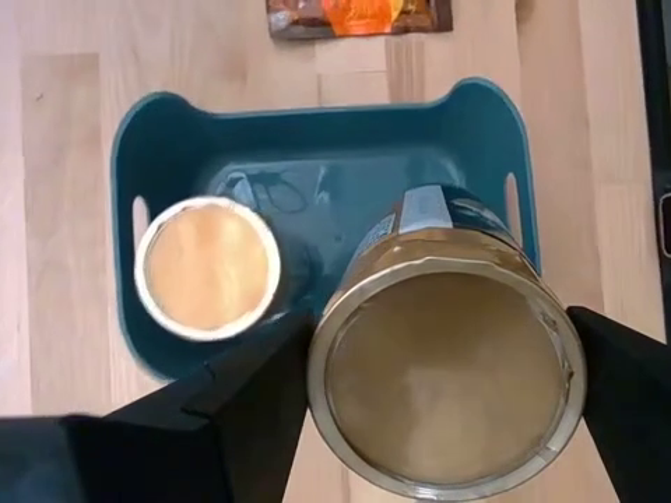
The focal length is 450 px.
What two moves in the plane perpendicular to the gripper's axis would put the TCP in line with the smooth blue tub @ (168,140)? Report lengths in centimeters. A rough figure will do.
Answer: Left by 13cm and up by 3cm.
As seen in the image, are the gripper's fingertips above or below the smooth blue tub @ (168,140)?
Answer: Below.
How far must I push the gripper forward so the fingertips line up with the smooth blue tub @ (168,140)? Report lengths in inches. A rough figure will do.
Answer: About 6in.
